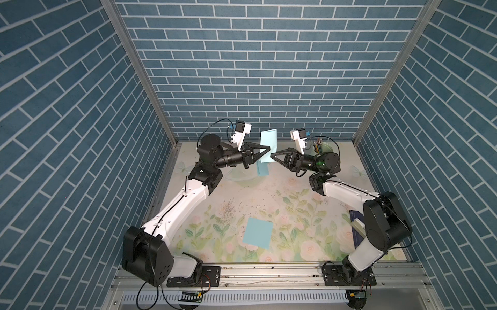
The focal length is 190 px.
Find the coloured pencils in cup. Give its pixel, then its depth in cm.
(317, 144), 98.1 cm
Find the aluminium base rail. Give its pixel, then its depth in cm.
(416, 276), 77.0 cm
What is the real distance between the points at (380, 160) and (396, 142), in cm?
14.8
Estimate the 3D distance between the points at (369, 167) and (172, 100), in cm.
120.0
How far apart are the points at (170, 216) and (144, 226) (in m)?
0.057
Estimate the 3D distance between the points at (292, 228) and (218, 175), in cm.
49.0
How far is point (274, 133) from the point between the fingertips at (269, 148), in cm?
5.2
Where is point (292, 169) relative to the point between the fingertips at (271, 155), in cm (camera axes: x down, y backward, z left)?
5.0, 2.0, -7.2
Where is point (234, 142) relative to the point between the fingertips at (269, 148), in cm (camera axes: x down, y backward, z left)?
-1.6, 3.7, 11.5
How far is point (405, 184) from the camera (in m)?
0.858
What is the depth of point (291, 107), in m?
1.069
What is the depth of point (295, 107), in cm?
107.5
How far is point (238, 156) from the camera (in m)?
0.606
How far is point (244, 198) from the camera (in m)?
0.976
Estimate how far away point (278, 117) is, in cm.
112.5
